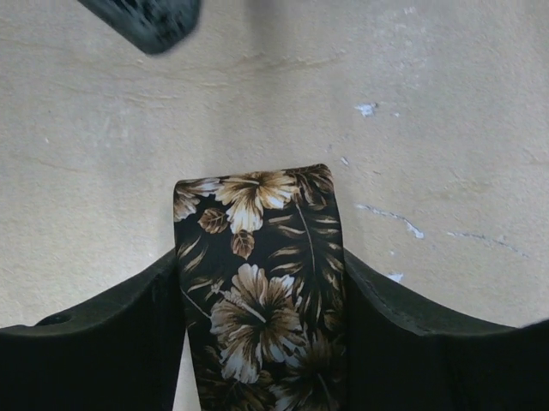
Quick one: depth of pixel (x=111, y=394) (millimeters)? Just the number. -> 66
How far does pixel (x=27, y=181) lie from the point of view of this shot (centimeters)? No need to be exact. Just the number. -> 15
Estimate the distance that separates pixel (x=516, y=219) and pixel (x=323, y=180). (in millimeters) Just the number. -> 95
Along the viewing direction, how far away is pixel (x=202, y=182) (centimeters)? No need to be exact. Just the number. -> 11
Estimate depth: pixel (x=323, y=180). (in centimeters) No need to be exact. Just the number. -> 12
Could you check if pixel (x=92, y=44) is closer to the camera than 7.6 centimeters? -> No
